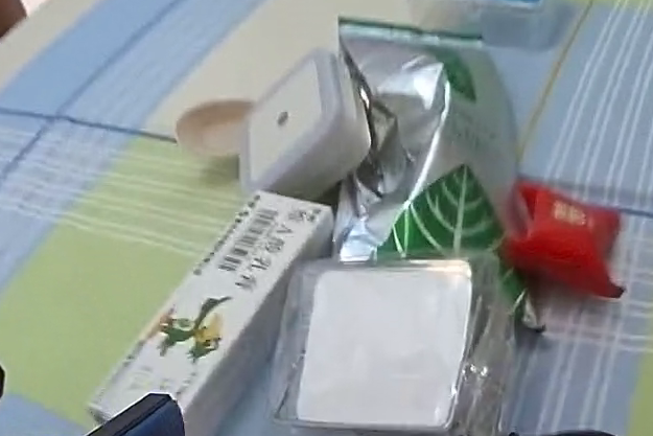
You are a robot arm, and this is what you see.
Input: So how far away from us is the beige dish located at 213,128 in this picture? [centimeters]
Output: Looks like 39.2 cm.
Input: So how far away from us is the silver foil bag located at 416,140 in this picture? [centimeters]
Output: Looks like 34.0 cm.
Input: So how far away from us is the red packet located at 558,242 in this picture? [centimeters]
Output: Looks like 29.8 cm.
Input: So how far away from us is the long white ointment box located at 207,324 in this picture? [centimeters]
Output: Looks like 28.4 cm.
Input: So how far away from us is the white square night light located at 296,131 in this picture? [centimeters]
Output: Looks like 34.3 cm.
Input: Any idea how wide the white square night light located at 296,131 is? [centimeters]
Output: 6.8 cm or so.
